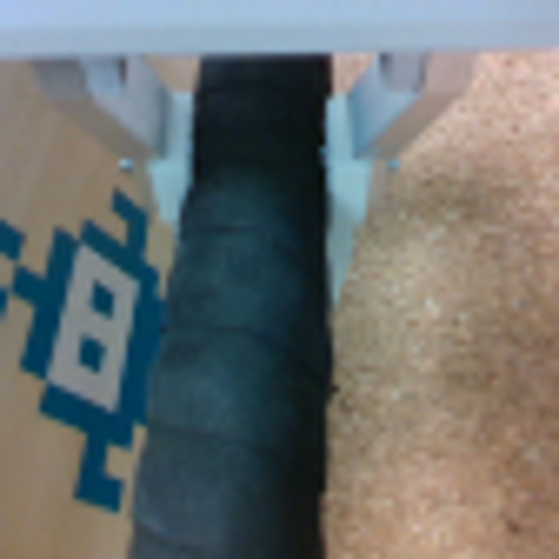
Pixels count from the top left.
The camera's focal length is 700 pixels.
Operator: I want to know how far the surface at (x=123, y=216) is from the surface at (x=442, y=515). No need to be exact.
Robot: The surface at (x=442, y=515) lies at a distance from the surface at (x=123, y=216) of about 14 cm.
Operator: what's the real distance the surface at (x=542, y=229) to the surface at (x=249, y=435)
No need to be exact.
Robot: From the surface at (x=542, y=229) to the surface at (x=249, y=435) it is 18 cm.
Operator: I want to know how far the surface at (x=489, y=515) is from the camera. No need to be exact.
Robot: Along the camera's viewing axis, the surface at (x=489, y=515) is 23 cm out.
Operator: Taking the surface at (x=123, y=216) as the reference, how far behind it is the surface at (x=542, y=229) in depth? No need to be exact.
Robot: The range offset of the surface at (x=542, y=229) beyond the surface at (x=123, y=216) is 5 cm.
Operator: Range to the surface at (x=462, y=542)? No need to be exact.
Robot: The surface at (x=462, y=542) appears at a camera distance of 23 cm.
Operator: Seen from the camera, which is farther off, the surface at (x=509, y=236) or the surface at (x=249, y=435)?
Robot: Of the surface at (x=509, y=236) and the surface at (x=249, y=435), the more remote from the camera is the surface at (x=509, y=236).
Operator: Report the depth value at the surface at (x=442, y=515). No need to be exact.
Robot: The surface at (x=442, y=515) sits 24 cm from the camera.
